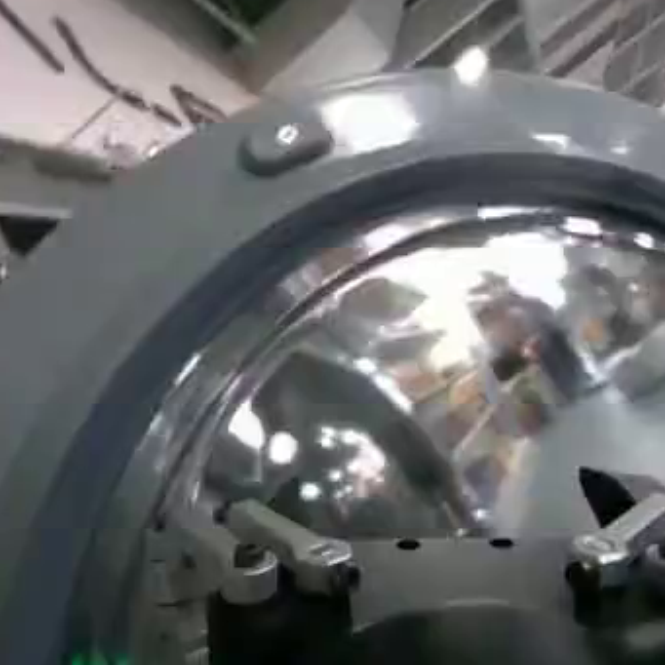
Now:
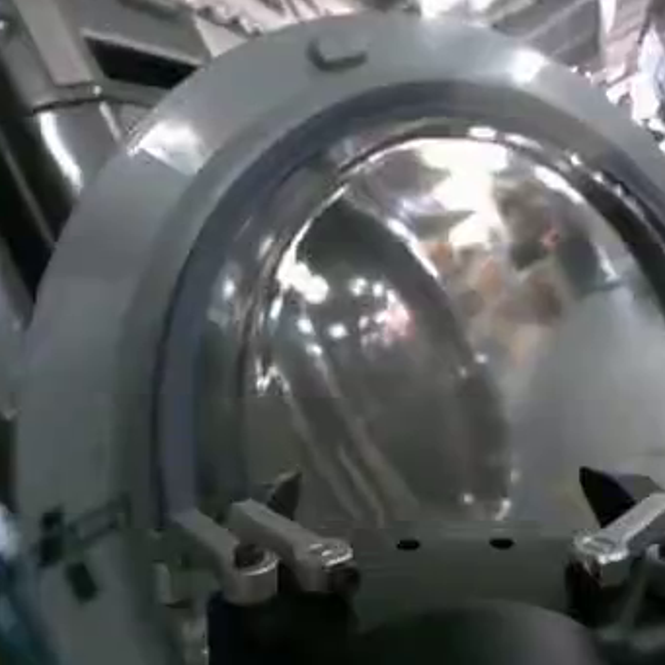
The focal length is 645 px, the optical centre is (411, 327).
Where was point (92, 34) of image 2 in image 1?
[2, 209]
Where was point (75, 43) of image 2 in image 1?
out of view
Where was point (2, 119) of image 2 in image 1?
out of view
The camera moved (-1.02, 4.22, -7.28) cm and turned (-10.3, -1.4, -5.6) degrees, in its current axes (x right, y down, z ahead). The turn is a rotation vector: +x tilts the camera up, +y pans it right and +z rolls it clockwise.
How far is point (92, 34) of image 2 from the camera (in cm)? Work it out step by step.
Same point in image 1: (2, 209)
Lens distortion: small
With the camera's turn undone = (2, 209) rotated by (10.3, 1.4, 5.6) degrees = (21, 45)
Parallax in x = 21 - 92 = -71 px
Pixels from centre = 21 - 411 = -390 px
Depth = (focal length * move right - pixels from centre * move ahead) / parallax = (645 * (-1.02) - (-390) * (-7.28)) / (-71) = (-657.9 - 2839.2) / (-71) = -3497.1 / (-71) = 49.3 cm
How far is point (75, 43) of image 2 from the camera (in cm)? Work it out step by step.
Same point in image 1: out of view, so can't triangulate
Depth by eye ≈ 47.2 cm
